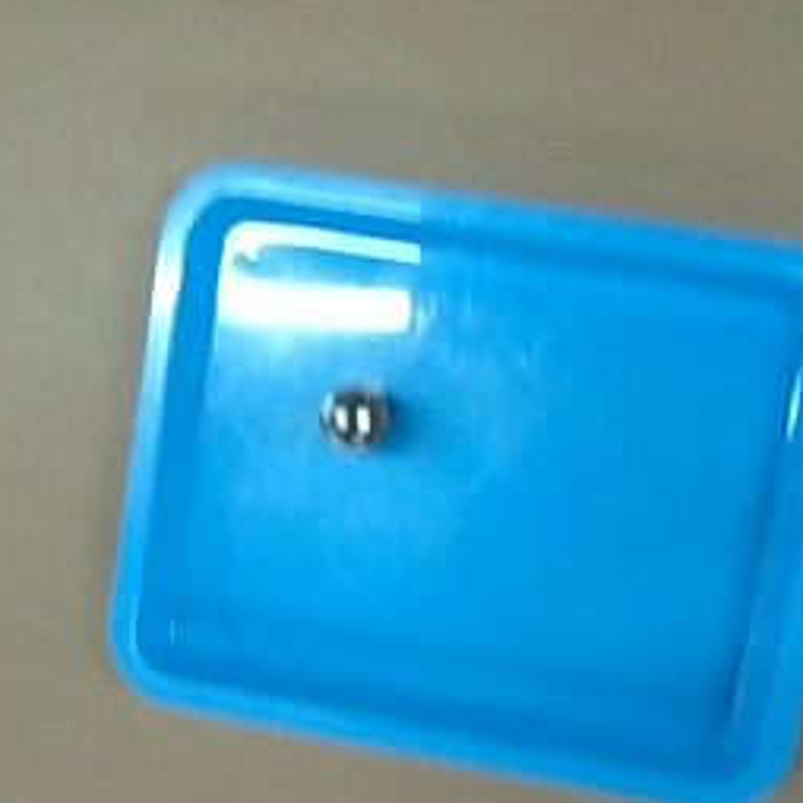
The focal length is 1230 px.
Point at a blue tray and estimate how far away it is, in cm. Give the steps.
Position in the image: (564, 573)
Edges: (442, 756), (533, 207)
Size in the image = sqrt((533 - 442)^2 + (756 - 207)^2) = 556 px
Actual size: about 26.3 cm
Depth = focal length * actual size / size in the image = 1230 * 26.3 / 556 = 58.2 cm
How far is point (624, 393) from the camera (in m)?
0.59
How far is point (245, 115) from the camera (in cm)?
60.1
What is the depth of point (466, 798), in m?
0.62
